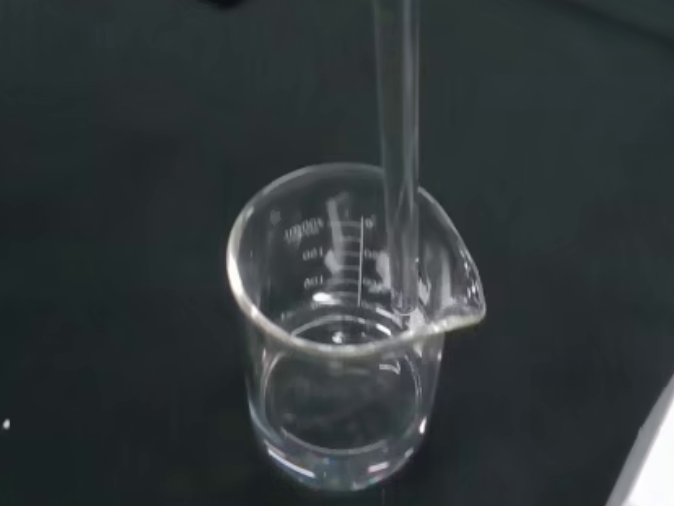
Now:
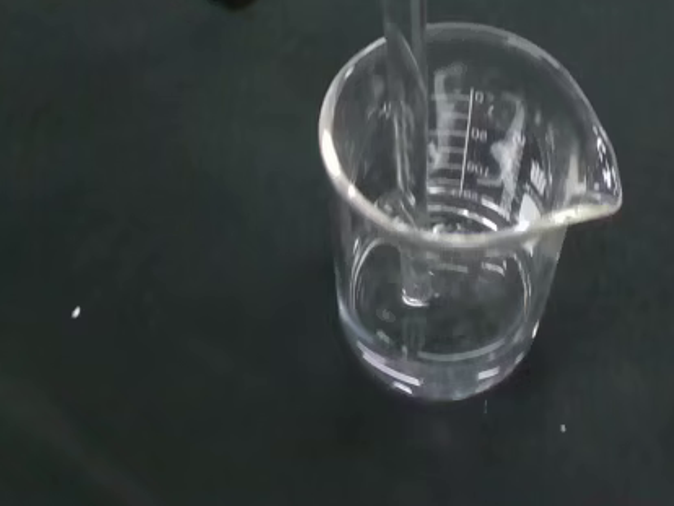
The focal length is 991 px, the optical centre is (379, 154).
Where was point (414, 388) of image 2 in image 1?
[317, 481]
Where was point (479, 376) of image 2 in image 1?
[373, 469]
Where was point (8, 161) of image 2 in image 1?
out of view
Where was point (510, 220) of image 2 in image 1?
[401, 326]
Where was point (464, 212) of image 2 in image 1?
[362, 320]
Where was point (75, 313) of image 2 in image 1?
[8, 425]
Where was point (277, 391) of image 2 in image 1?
[195, 490]
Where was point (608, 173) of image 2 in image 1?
[473, 288]
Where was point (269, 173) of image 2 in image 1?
[188, 288]
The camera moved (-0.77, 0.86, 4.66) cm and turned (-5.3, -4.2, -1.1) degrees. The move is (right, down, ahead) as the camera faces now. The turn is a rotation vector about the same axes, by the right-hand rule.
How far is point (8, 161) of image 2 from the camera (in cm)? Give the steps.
In image 1: out of view, so can't triangulate
Depth ≈ 35.2 cm
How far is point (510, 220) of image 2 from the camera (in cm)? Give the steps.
In image 1: (401, 326)
Lens distortion: small
With the camera's turn undone = (401, 326) rotated by (5.3, 4.2, 1.1) degrees = (471, 234)
Parallax in x = 471 − 510 = -39 px
Pixels from centre = 471 − 379 = 92 px
Depth = (focal length × move right − pixels from centre × move ahead) ÷ parallax = (991 × (-0.77) − 92 × 4.66) ÷ (-39) = (-763.07 − 428.72) ÷ (-39) = -1191.79 ÷ (-39) = 30.6 cm
